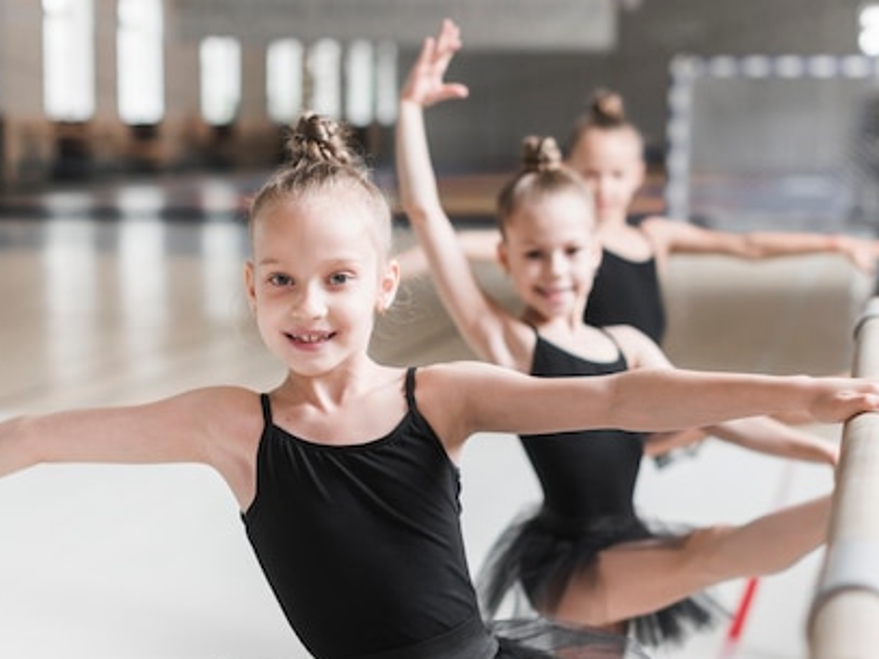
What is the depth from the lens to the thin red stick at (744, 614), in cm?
321.9
